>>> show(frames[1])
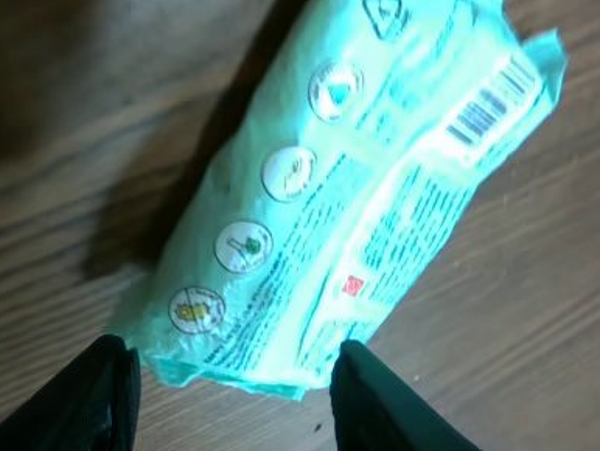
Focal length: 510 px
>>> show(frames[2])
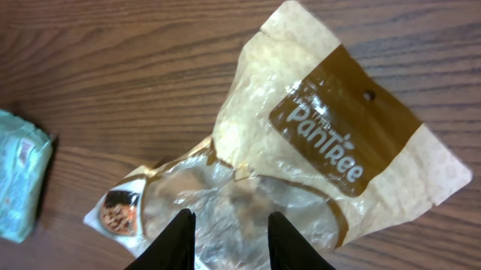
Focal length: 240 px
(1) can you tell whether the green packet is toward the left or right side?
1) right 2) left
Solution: 2) left
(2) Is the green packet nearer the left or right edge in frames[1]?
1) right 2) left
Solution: 1) right
